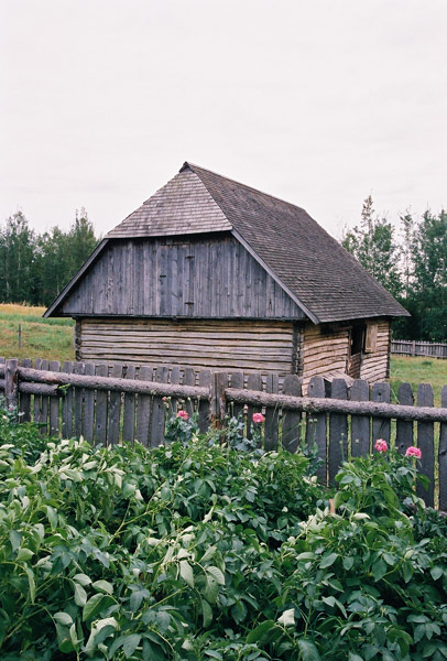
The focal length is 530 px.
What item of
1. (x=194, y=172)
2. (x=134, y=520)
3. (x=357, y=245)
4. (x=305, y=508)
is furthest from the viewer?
(x=357, y=245)

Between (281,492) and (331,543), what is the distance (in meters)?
1.08

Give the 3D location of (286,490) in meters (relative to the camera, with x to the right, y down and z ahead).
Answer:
(0.43, 1.09, 3.63)

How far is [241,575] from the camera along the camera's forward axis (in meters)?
2.34

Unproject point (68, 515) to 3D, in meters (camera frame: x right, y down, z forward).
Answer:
(-0.84, 1.00, 2.90)

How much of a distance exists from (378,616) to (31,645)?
1.37 meters

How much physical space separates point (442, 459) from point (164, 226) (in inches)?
428

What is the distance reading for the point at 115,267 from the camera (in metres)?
14.9

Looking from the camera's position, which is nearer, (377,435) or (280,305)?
(377,435)

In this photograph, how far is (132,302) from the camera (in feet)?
48.0

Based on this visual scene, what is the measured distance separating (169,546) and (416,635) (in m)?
1.12

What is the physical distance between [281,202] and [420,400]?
18055 mm

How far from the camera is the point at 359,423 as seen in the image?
15.9 ft

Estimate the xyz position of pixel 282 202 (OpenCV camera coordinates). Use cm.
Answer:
(242, -526, 2194)

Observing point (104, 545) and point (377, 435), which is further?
point (377, 435)

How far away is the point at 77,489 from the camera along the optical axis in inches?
114

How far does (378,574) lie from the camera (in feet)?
7.80

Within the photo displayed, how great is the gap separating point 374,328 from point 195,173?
347 inches

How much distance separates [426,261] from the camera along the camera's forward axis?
2015 inches

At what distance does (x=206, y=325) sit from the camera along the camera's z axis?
14.0 metres

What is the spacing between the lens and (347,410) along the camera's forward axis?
15.8 feet

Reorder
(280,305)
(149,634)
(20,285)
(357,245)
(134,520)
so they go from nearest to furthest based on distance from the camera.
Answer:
(149,634)
(134,520)
(280,305)
(357,245)
(20,285)

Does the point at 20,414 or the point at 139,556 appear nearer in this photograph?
the point at 139,556
